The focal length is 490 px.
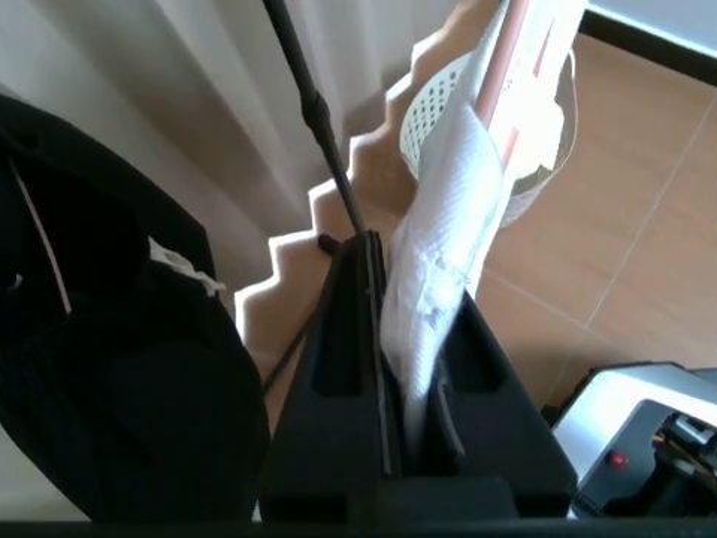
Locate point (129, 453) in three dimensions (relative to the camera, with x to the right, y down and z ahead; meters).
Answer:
(-0.165, 0.133, 0.345)

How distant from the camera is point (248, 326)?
55.93 inches

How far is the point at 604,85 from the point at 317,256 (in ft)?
3.285

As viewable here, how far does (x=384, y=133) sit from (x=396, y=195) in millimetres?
215

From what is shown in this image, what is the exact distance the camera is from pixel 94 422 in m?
0.332

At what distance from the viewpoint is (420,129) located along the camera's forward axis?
4.250 ft

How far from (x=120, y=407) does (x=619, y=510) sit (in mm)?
976

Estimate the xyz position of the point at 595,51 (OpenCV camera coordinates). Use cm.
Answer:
(73.1, -67.2, 149.8)

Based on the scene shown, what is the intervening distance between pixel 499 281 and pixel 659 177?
21.05 inches

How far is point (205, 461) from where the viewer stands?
0.408 meters

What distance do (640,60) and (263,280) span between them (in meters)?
1.312

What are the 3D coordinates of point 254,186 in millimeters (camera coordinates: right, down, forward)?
(-238, -192, 1116)

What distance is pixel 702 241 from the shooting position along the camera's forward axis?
4.220 feet

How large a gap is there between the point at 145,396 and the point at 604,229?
1297mm

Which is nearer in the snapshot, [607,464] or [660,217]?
[607,464]

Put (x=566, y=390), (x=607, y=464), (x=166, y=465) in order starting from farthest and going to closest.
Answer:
(x=566, y=390) → (x=607, y=464) → (x=166, y=465)

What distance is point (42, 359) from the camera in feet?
0.973

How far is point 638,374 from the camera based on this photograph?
3.214 ft

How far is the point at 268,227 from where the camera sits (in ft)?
4.277

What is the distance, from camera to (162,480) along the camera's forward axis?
14.18 inches

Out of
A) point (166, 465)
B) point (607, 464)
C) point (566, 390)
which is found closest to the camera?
point (166, 465)

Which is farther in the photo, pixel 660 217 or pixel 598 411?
pixel 660 217

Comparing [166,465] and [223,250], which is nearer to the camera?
[166,465]
